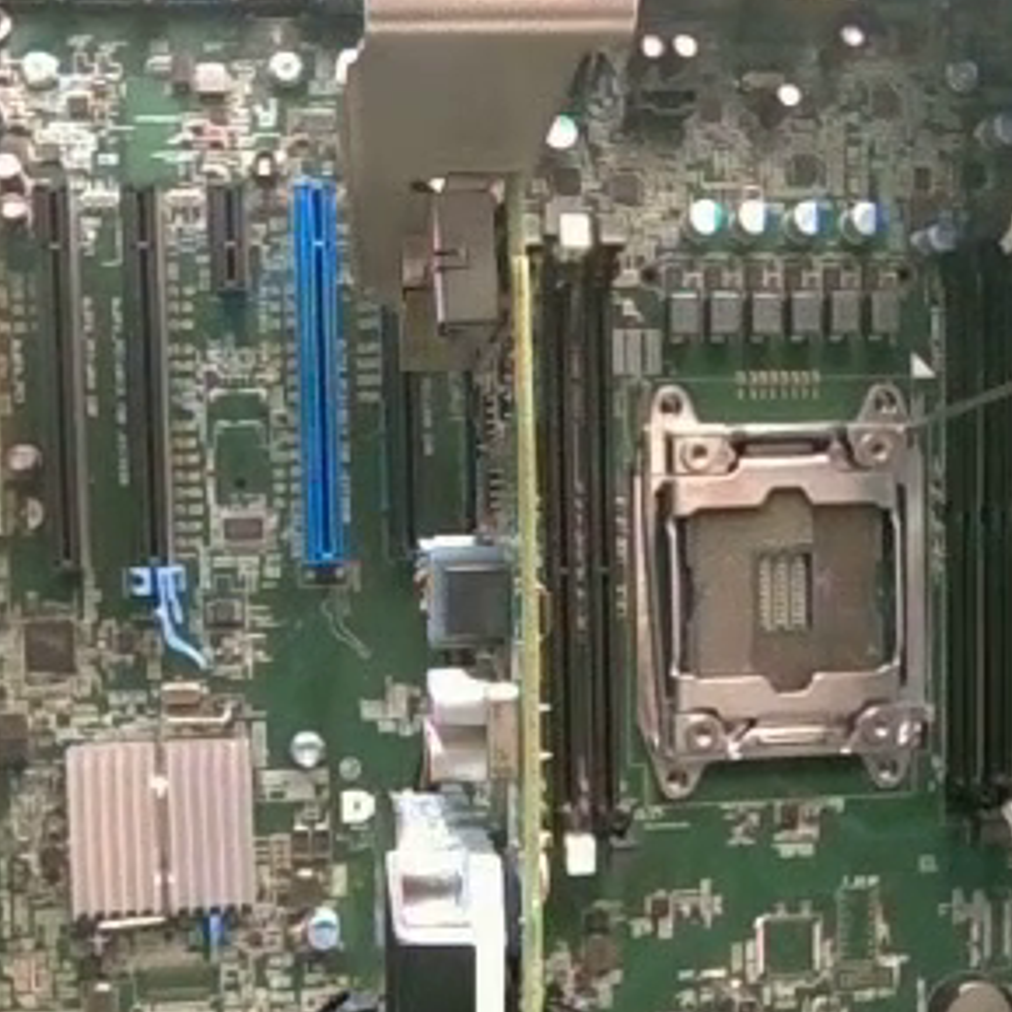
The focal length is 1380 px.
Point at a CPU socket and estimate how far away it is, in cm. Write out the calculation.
Position in the image: (779, 534)
Edges: (778, 427), (784, 759)
Apparent size = √((784 - 778)² + (759 - 427)²) = 332 px
Physical size ≈ 8.4 cm
Distance from the camera = focal length × physical size / apparent size = 1380 × 8.4 / 332 = 34.9 cm
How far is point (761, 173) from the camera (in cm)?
34.3
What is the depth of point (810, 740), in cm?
34.9
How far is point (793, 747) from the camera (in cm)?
34.9
